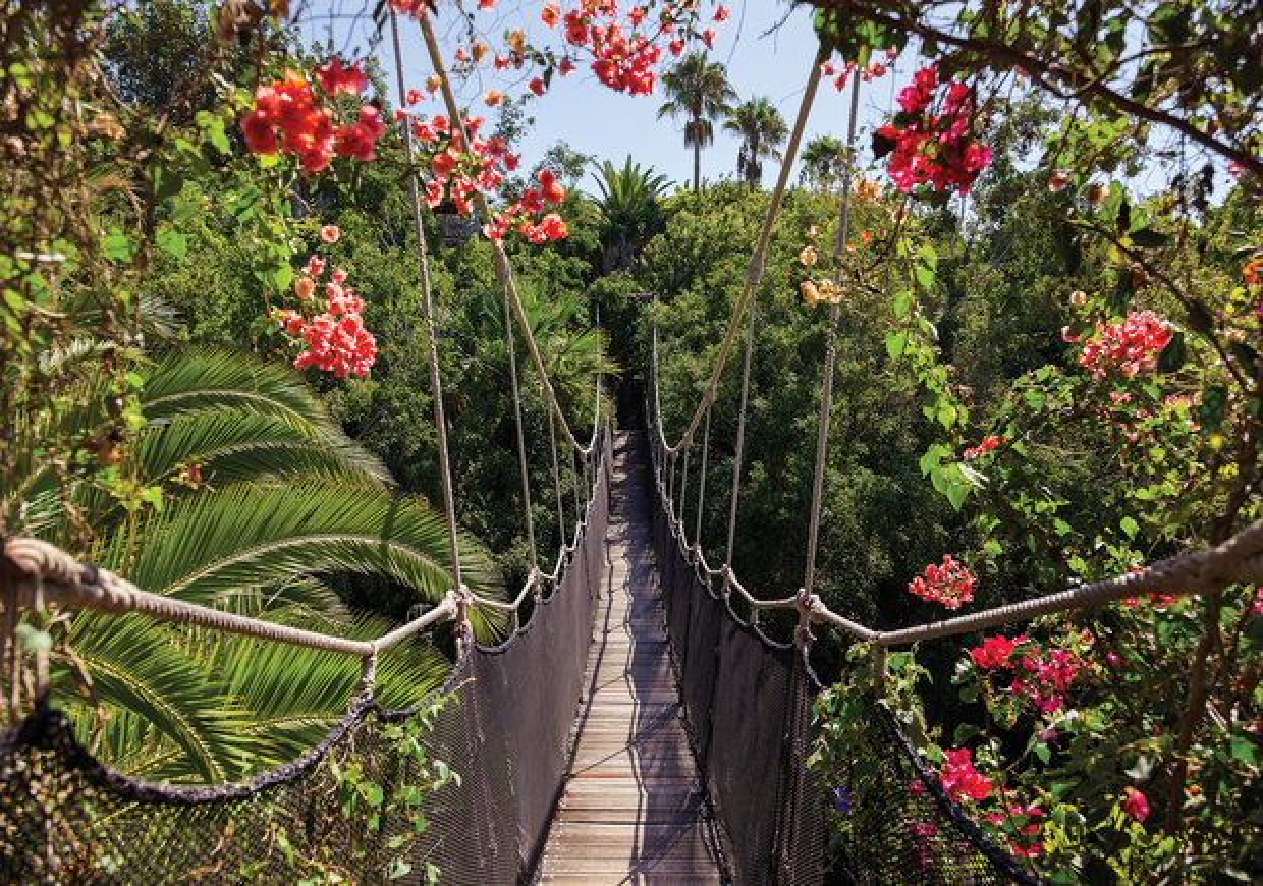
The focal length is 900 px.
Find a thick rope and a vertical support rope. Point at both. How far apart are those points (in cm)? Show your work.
Thick rope: pixel (428, 320), depth: about 294.5 cm
Vertical support rope: pixel (832, 357), depth: about 296.0 cm
Offset across the image: about 133.1 cm
Depth offset = 296.0 - 294.5 = 1.5 cm
Straight-line distance = sqrt(offset across the image^2 + depth offset^2) = sqrt(133.1^2 + 1.5^2) = 133.1 cm
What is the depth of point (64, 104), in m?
1.639
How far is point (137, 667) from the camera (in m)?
2.902
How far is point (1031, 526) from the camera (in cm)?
281.3
